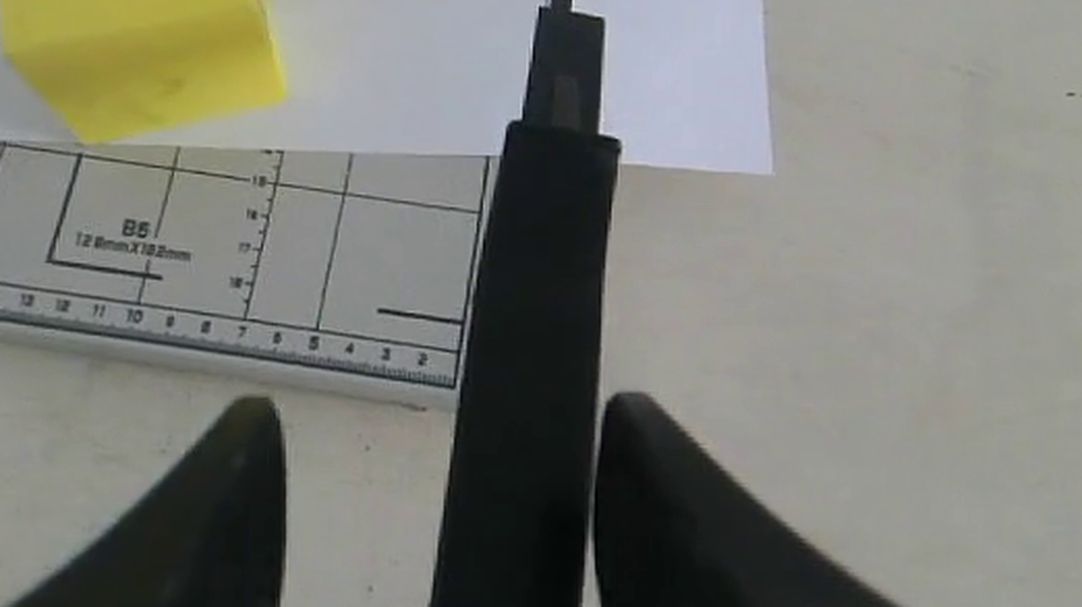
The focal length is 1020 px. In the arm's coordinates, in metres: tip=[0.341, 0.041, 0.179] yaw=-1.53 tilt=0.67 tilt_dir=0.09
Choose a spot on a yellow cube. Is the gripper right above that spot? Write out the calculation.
Yellow cube: at (133, 25)
Spot straight below the gripper: (441, 464)
Error right in the image: about -0.079 m
Error up in the image: about 0.108 m
Image right, in the arm's axes = (cos(yaw), sin(yaw)) = (cos(-1.53), sin(-1.53)) = (0.041, -0.999)
Image up, in the arm's axes = (-sin(yaw), cos(yaw)) = (0.999, 0.041)
Move = error right * image right + error up * image up = -0.079 * (0.041, -0.999) + 0.108 * (0.999, 0.041) = (0.105, 0.083) m
Target = tip + move = (0.341, 0.041) + (0.105, 0.083) = (0.446, 0.124) m
Length of the move = sqrt(0.105^2 + 0.083^2) = 0.134 m
Lined up (within 0.02 m)? 0.134 >= 0.02, so no
